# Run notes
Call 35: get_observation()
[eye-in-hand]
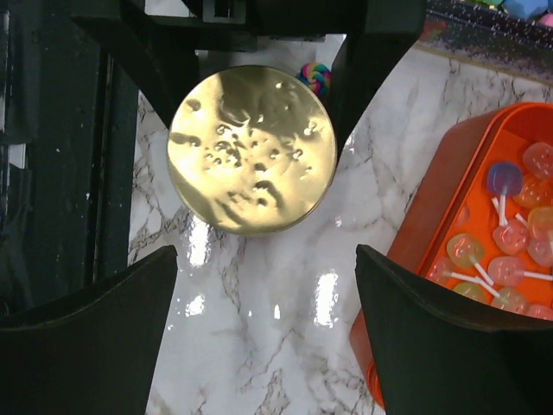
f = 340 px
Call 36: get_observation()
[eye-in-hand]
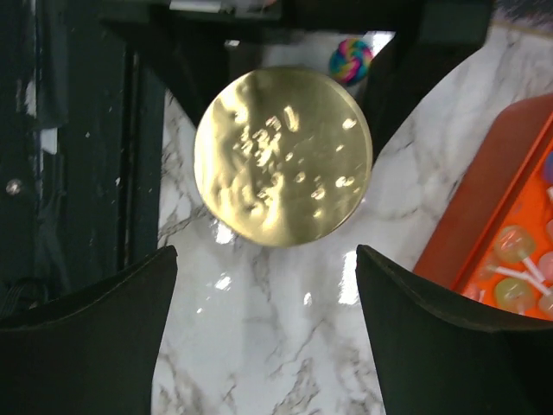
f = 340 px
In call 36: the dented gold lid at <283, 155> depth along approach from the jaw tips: 0.04m
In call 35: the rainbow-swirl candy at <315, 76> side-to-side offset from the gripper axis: 0.03m right
